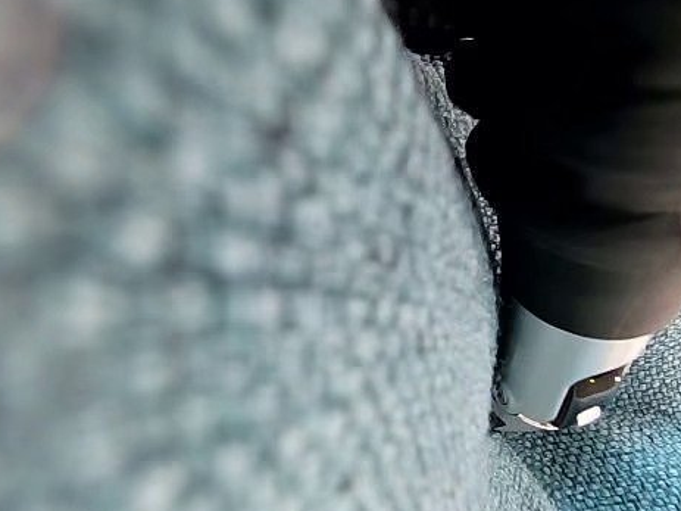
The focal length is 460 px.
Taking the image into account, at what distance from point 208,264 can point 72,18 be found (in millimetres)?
21

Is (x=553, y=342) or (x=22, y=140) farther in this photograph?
(x=553, y=342)

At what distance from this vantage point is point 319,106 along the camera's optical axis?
0.05 meters

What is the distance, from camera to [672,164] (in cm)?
4.7

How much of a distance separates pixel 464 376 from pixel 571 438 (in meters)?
0.04

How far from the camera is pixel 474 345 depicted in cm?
6.9

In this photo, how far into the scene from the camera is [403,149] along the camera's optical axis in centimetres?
5.7

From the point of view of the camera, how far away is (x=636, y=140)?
47 millimetres

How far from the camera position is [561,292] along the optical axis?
65 mm

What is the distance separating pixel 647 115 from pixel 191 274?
0.154 feet

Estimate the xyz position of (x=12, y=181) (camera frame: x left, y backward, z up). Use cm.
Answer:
(2.5, -3.7, 0.6)

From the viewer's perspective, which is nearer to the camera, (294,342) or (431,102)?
(294,342)

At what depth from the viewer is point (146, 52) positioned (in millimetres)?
39

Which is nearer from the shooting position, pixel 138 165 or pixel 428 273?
pixel 138 165

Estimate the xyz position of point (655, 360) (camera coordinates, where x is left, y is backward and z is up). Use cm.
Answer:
(-7.1, -9.9, -2.4)

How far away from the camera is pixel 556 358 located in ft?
0.23

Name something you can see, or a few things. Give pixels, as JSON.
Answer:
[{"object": "teal cushion", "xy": [184, 339]}]

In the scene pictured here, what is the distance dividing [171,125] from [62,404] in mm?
24
